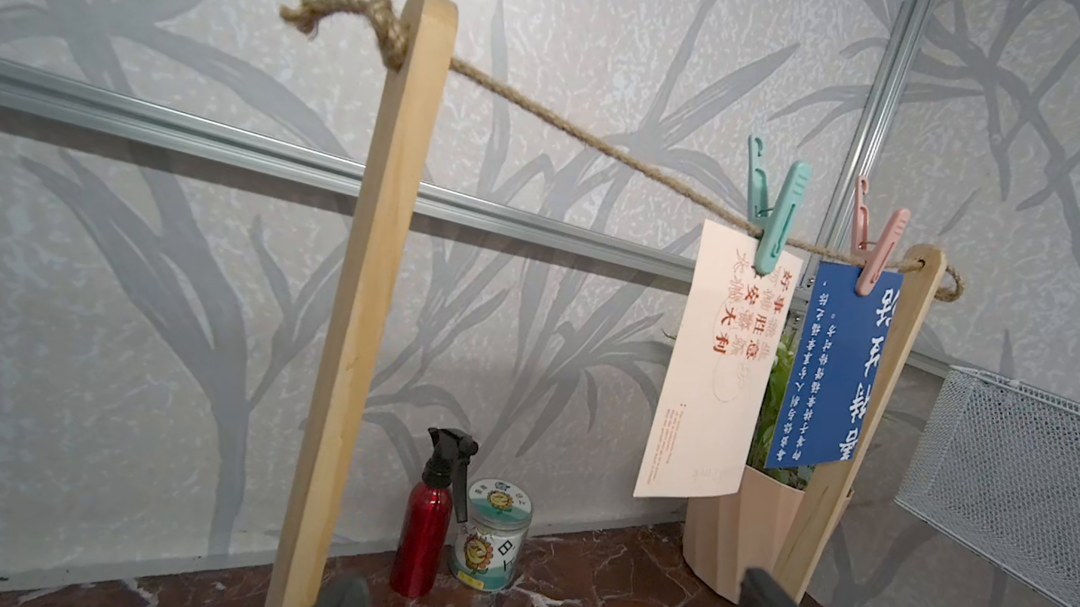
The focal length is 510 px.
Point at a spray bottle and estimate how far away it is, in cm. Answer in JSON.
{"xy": [428, 508], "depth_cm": 51.8}
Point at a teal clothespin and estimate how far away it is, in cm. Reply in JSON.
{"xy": [775, 220], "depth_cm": 27.5}
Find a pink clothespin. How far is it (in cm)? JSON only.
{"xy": [875, 254], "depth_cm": 34.4}
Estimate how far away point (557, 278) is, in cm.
65.3
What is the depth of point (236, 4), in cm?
42.0
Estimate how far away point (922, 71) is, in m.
0.796
